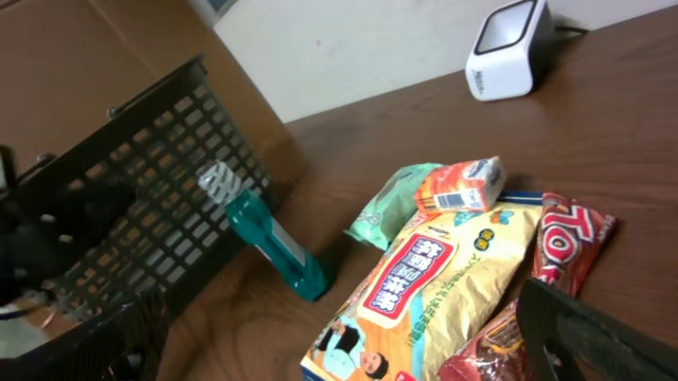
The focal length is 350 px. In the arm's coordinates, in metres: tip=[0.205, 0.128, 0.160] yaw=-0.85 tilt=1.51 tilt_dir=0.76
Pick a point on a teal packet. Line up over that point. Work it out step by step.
Teal packet: at (389, 210)
Spot straight below the gripper: below the picture
Gap right in the picture ≈ -0.018 m
Gap up in the picture ≈ 0.237 m
Picture right, in the arm's axes = (cos(yaw), sin(yaw)) = (cos(-0.85), sin(-0.85)) = (0.660, -0.751)
Picture up, in the arm's axes = (-sin(yaw), cos(yaw)) = (0.751, 0.660)
Move = gap right × picture right + gap up × picture up = -0.018 × (0.660, -0.751) + 0.237 × (0.751, 0.660) = (0.166, 0.170) m
New position = tip + move = (0.205, 0.128) + (0.166, 0.170) = (0.371, 0.298) m
Length of the move = √(0.166² + 0.170²) = 0.238 m
Already lined up (within 0.02 m)? 0.238 ≥ 0.02, so no
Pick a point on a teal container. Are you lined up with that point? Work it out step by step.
Teal container: at (252, 222)
Spot straight below the gripper: below the picture
Gap right in the picture ≈ -0.126 m
Gap up in the picture ≈ 0.202 m
Picture right, in the arm's axes = (cos(yaw), sin(yaw)) = (cos(-0.85), sin(-0.85)) = (0.660, -0.751)
Picture up, in the arm's axes = (-sin(yaw), cos(yaw)) = (0.751, 0.660)
Move = gap right × picture right + gap up × picture up = -0.126 × (0.660, -0.751) + 0.202 × (0.751, 0.660) = (0.069, 0.228) m
New position = tip + move = (0.205, 0.128) + (0.069, 0.228) = (0.274, 0.356) m
Length of the move = √(0.069² + 0.228²) = 0.238 m
Lined up (within 0.02 m)? 0.238 ≥ 0.02, so no
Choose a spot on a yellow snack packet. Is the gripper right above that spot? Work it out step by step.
Yellow snack packet: at (417, 308)
Spot straight below the gripper: below the picture
Gap right in the picture ≈ -0.015 m
Gap up in the picture ≈ 0.105 m
Picture right, in the arm's axes = (cos(yaw), sin(yaw)) = (cos(-0.85), sin(-0.85)) = (0.660, -0.751)
Picture up, in the arm's axes = (-sin(yaw), cos(yaw)) = (0.751, 0.660)
Move = gap right × picture right + gap up × picture up = -0.015 × (0.660, -0.751) + 0.105 × (0.751, 0.660) = (0.069, 0.081) m
New position = tip + move = (0.205, 0.128) + (0.069, 0.081) = (0.274, 0.209) m
Length of the move = √(0.069² + 0.081²) = 0.106 m
Lined up (within 0.02 m)? 0.106 ≥ 0.02, so no
